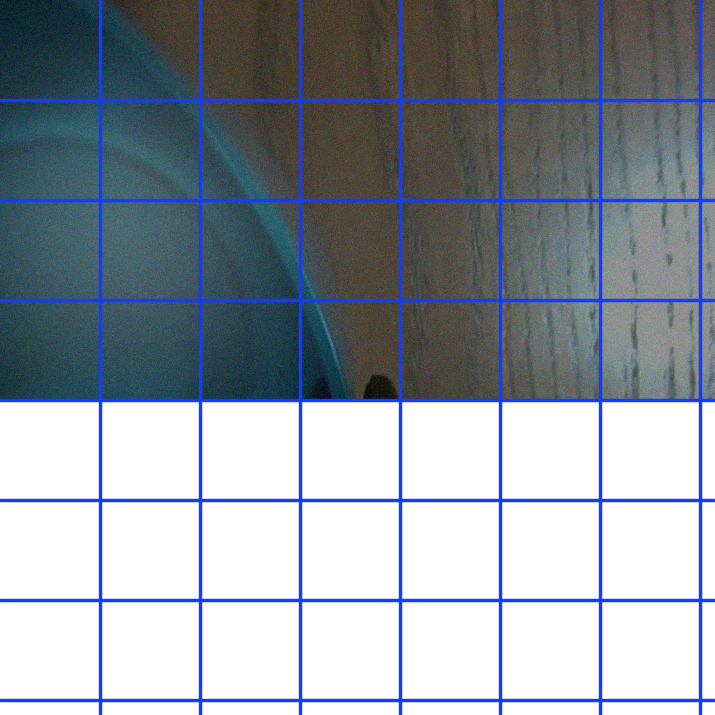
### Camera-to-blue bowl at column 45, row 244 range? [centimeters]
Close to 12.8 centimetres.

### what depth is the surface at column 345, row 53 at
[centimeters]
12.0 centimetres or so.

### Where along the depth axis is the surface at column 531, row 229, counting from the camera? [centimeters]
Looks like 12.5 centimetres.

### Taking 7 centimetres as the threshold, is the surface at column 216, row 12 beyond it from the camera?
yes

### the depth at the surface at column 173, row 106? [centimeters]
Looks like 11.9 centimetres.

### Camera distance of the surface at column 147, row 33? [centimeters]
Somewhere near 12.1 centimetres.

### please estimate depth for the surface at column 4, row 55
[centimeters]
About 11.9 centimetres from the camera.

